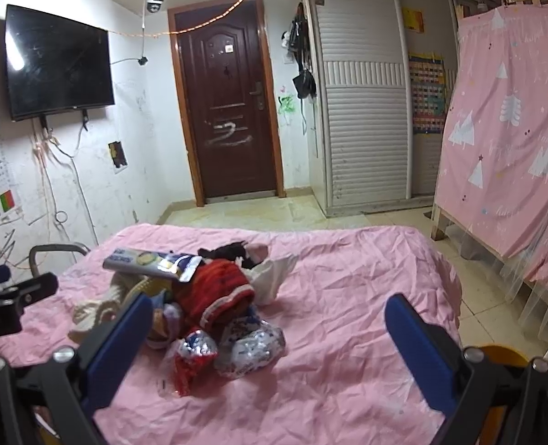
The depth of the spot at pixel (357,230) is 43.7 cm.
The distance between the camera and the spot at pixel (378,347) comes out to 22.2 cm.
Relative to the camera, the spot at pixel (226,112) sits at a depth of 249.4 cm.
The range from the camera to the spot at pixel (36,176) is 90.7 cm.
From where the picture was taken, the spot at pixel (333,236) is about 42.9 cm away.
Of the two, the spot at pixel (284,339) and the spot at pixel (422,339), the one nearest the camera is the spot at pixel (422,339).
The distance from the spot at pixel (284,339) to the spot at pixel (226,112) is 255.9 cm.
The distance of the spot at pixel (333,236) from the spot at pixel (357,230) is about 4.2 cm.
